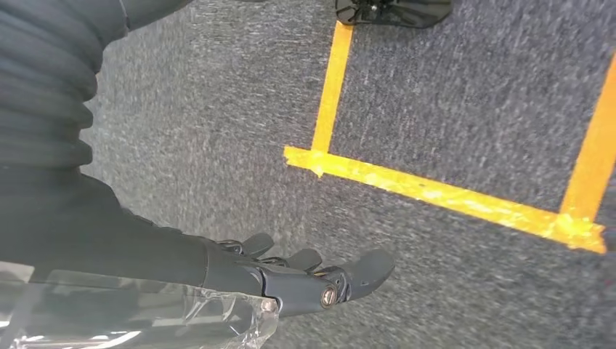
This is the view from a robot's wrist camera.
For this image, determine the depth of the surface at (510, 267).
=> Around 52.8 cm.
For this image, determine the depth of the surface at (438, 71).
=> Around 56.6 cm.
For this image, determine the depth of the surface at (440, 118).
=> Around 56.9 cm.
For this image, determine the depth of the surface at (271, 212).
=> Around 76.7 cm.
For this image, determine the depth of the surface at (414, 190).
=> Around 59.9 cm.
For this image, determine the depth of the surface at (612, 160).
=> Around 45.9 cm.
How far off is the surface at (287, 331) from whoever took this picture?
=> Around 77.1 cm.
